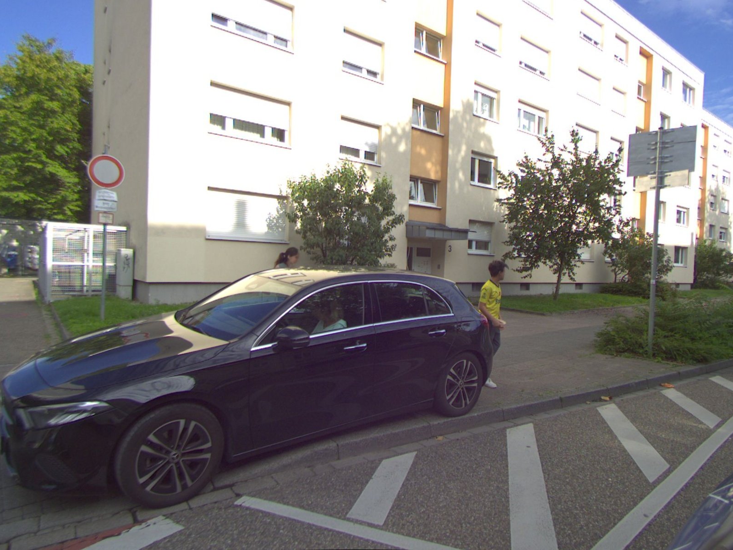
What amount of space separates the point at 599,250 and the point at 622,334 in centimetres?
1875

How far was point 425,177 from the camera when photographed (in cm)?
1772

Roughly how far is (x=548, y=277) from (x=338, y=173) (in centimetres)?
1329

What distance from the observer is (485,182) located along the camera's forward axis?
1943 cm

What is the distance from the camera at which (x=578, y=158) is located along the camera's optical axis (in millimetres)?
16426

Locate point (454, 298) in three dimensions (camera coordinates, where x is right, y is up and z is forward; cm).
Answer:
(89, -23, 459)

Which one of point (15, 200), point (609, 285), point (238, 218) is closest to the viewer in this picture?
point (238, 218)

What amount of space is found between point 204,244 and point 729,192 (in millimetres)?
52578

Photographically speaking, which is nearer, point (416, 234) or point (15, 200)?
point (416, 234)

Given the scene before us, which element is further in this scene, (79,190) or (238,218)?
(79,190)

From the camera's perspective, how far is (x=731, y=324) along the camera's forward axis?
976 cm

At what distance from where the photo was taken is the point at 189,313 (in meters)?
4.18

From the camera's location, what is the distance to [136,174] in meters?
12.5

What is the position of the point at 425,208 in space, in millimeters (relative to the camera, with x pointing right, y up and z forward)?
(2283, 2474, 17546)

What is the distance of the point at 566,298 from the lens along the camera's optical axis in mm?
18273

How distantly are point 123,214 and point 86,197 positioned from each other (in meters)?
10.3

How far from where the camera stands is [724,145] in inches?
1735

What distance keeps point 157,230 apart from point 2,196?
42.5ft

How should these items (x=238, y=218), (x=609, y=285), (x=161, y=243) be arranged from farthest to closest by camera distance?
(x=609, y=285)
(x=238, y=218)
(x=161, y=243)

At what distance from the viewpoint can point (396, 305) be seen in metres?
4.86

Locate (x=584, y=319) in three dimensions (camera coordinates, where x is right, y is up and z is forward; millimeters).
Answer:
(6320, -1245, 13331)

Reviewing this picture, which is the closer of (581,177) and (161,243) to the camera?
(161,243)

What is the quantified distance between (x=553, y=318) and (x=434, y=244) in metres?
6.14
